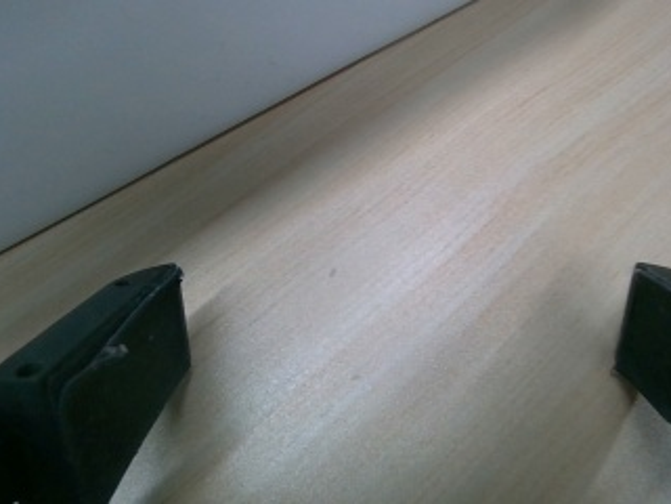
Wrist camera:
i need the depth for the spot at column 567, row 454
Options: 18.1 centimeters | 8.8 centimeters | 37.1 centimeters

8.8 centimeters

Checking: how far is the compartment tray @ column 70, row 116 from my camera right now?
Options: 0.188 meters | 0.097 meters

0.097 meters

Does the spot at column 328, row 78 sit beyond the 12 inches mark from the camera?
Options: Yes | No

No

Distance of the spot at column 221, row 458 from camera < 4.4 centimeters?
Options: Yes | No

No

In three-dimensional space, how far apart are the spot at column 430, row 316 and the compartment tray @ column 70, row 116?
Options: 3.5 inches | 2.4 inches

3.5 inches

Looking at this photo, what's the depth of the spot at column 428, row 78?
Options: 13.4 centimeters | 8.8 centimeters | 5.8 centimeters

13.4 centimeters

